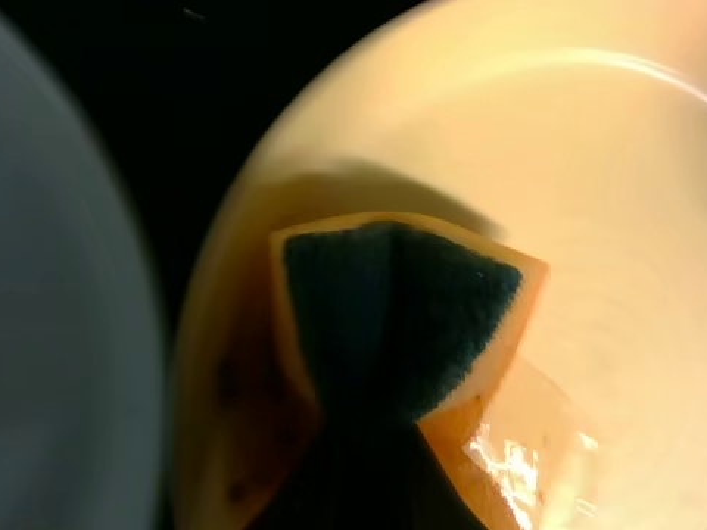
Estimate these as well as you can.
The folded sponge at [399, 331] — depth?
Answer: 0.085 m
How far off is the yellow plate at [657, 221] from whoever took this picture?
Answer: 0.126 m
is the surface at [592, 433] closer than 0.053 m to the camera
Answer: no
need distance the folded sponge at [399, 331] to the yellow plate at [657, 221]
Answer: 0.087 m
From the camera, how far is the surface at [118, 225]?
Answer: 0.099 m
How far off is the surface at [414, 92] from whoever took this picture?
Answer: 0.110 m
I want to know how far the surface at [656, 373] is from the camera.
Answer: 0.130 m
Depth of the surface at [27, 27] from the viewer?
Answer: 0.097 m
